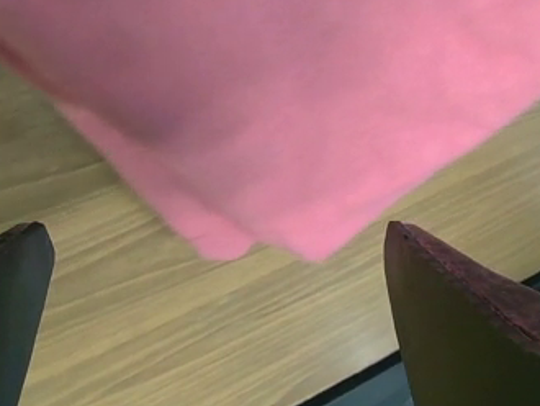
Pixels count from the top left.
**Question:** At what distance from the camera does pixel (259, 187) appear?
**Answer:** Its depth is about 17 cm.

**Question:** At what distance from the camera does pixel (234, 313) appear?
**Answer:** Its depth is about 28 cm.

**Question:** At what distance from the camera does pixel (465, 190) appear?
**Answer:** Its depth is about 32 cm.

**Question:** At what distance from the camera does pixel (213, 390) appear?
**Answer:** Its depth is about 31 cm.

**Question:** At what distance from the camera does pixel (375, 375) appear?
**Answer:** Its depth is about 42 cm.

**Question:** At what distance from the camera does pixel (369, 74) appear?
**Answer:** Its depth is about 16 cm.

